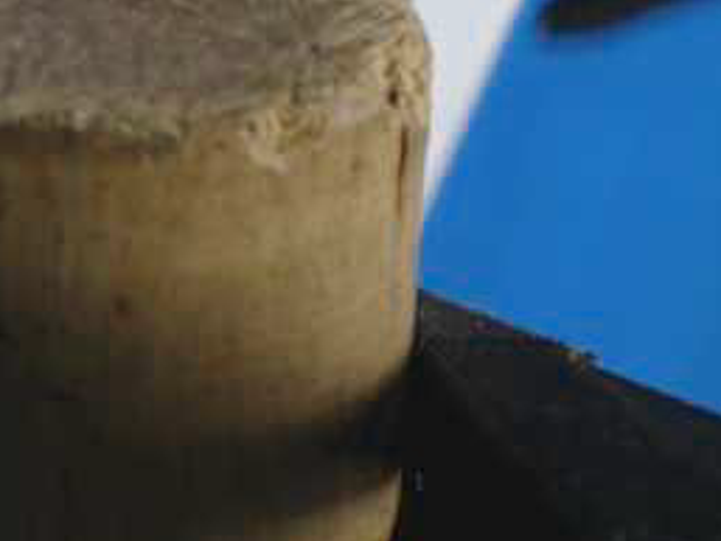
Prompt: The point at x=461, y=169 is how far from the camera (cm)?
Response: ~44.5 centimetres

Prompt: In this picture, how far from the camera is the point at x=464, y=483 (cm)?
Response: ~12.7 centimetres

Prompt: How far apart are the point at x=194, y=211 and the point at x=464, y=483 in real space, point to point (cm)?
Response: ~3.2 centimetres

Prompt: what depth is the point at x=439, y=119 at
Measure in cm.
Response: ~44.0 centimetres

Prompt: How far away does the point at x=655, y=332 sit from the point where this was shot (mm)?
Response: ~469 millimetres

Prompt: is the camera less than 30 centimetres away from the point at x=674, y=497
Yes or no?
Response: yes

